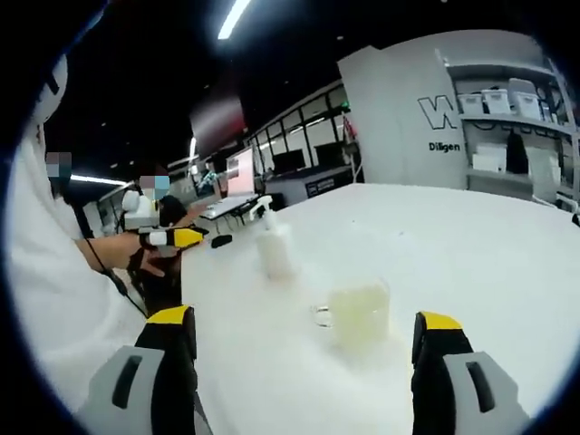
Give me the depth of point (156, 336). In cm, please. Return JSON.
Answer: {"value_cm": 6.1}
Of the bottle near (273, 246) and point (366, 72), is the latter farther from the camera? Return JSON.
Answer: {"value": true}
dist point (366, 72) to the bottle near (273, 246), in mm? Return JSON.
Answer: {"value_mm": 2997}
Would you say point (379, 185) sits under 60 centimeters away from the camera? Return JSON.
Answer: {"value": false}
